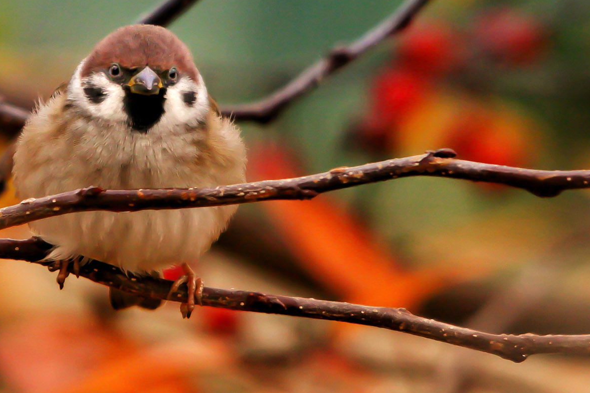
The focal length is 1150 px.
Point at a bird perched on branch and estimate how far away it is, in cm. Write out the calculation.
Position in the image: (132, 149)
Endpoints: (130, 27), (135, 302)
Span in pixels = √((135 - 130)² + (302 - 27)²) = 275 px
Physical span ≈ 8.0 cm
Distance = focal length · physical span / span in pixels = 1150 · 8.0 / 275 = 33.5 cm
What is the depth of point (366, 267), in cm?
47.2
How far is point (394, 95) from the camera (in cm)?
53.2
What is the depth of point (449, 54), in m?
0.54
